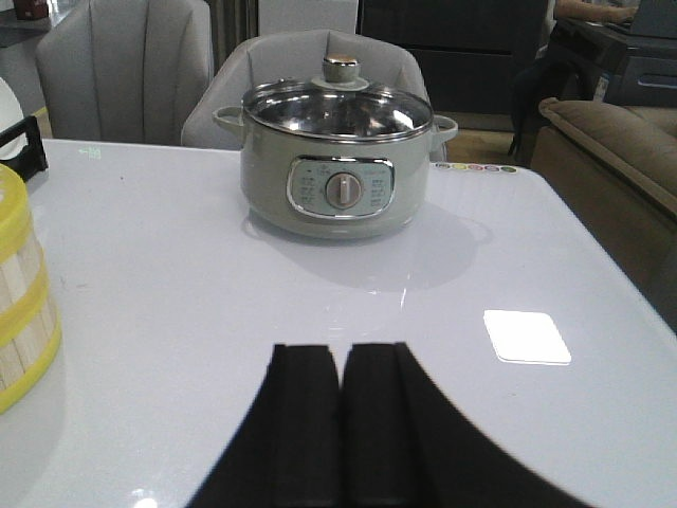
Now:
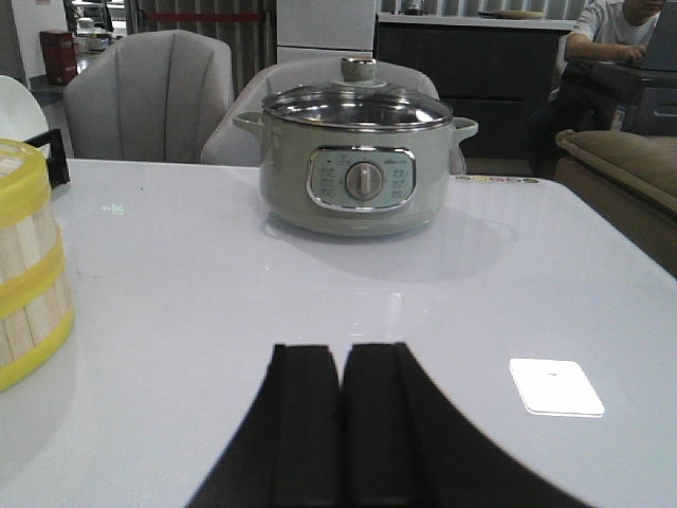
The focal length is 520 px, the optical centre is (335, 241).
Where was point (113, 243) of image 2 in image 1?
[95, 245]
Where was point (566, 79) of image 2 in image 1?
[553, 40]
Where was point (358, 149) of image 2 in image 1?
[338, 160]
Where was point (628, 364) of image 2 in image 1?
[582, 383]
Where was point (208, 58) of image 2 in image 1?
[187, 17]
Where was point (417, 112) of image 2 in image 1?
[398, 114]
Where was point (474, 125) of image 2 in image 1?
[454, 127]
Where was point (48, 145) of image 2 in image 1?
[24, 134]
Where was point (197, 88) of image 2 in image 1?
[175, 49]
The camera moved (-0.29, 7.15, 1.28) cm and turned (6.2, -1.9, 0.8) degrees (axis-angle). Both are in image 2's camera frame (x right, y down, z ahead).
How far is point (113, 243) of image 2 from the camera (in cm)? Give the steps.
In image 1: (95, 245)
Lens distortion: small
Without the rotation = (95, 245) rotated by (-6.2, 1.9, -0.8) degrees = (114, 304)
Disparity in y = 304 − 243 = 61 px
Pixels from centre = 304 − 241 = 63 px
Depth = (focal length × move down − pixels from centre × move ahead) ÷ disparity = (520 × 7.15 − 63 × 1.28) ÷ 61 = (3718 − 80.64) ÷ 61 = 3637.36 ÷ 61 = 59.6 cm
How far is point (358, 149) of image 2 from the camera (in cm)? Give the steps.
In image 1: (338, 160)
Lens distortion: small
Without the rotation = (338, 160) rotated by (-6.2, 1.9, -0.8) degrees = (354, 217)
Disparity in y = 217 − 149 = 68 px
Pixels from centre = 217 − 241 = -24 px
Depth = (focal length × move down − pixels from centre × move ahead) ÷ disparity = (520 × 7.15 − (-24) × 1.28) ÷ 68 = (3718 − (-30.72)) ÷ 68 = 3748.72 ÷ 68 = 55.1 cm
